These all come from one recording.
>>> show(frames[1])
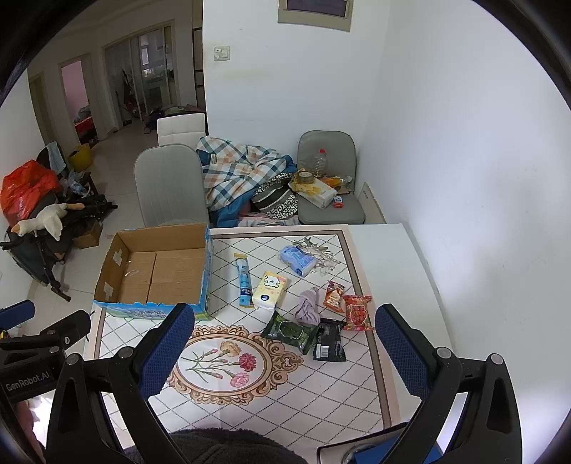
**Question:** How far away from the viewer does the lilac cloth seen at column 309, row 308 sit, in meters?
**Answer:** 0.534 meters

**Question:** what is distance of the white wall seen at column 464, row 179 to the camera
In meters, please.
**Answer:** 0.489 meters

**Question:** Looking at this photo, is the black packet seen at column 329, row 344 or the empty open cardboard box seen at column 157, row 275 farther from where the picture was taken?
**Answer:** the empty open cardboard box

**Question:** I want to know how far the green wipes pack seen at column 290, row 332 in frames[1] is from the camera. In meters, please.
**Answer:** 0.492 meters

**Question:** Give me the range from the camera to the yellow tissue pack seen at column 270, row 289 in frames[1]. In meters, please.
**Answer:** 0.555 meters

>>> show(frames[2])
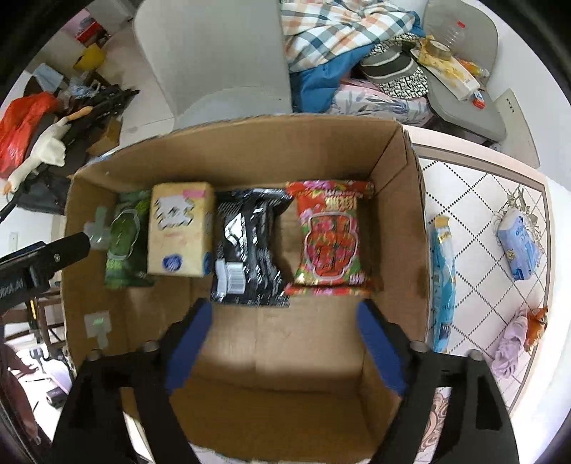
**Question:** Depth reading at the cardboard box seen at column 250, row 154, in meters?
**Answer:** 0.168 meters

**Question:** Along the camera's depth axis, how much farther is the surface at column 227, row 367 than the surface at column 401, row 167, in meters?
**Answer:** 0.090 meters

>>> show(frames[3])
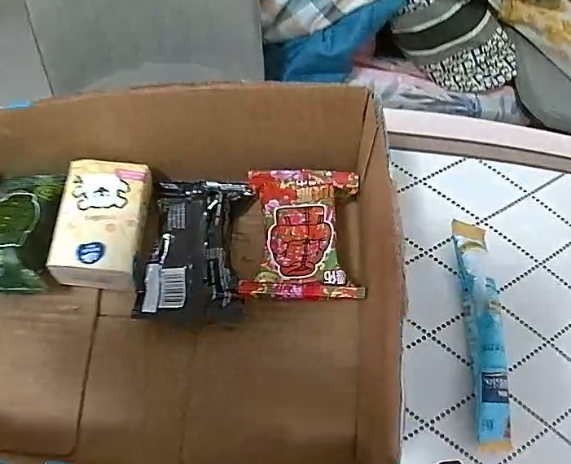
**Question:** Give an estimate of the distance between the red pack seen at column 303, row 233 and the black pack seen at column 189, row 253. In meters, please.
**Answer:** 0.083 meters

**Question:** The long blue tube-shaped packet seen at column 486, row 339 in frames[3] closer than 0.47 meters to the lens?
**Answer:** yes

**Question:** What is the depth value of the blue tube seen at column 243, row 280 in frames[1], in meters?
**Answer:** 0.594 meters

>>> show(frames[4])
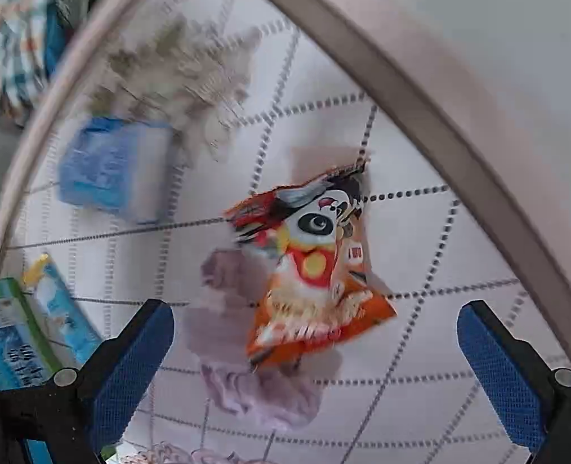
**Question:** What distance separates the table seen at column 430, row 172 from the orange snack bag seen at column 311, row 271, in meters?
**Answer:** 0.082 meters

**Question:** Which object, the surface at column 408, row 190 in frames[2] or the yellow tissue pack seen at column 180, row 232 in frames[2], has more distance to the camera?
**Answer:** the yellow tissue pack seen at column 180, row 232 in frames[2]

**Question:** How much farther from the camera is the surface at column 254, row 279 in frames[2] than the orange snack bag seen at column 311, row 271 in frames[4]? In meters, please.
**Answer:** 0.045 meters

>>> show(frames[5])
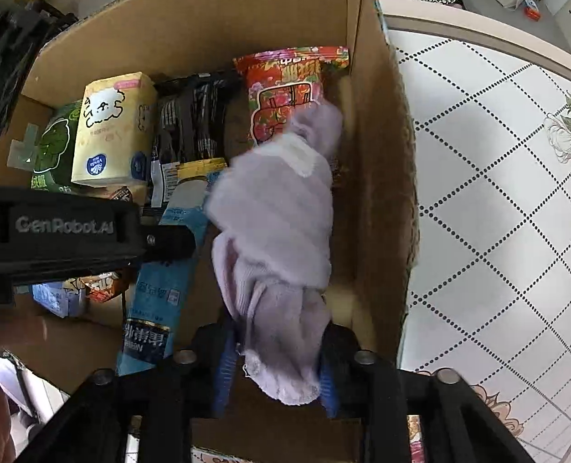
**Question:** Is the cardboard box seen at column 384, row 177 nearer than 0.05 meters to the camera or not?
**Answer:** no

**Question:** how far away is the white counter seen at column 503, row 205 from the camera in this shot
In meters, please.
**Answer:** 0.177 meters

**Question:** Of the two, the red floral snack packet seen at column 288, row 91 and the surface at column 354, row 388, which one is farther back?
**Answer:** the red floral snack packet seen at column 288, row 91

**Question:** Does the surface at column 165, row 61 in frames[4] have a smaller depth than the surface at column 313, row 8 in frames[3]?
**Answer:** yes

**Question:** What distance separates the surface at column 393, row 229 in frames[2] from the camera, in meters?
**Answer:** 0.155 meters

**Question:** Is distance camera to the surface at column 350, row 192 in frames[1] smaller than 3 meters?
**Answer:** yes

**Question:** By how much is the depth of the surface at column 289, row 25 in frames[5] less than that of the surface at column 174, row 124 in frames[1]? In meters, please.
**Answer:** 1.078 meters

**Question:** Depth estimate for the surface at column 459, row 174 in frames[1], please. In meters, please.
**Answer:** 0.506 meters

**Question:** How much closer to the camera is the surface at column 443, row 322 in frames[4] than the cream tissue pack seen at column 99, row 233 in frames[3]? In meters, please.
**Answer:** 0.161 meters

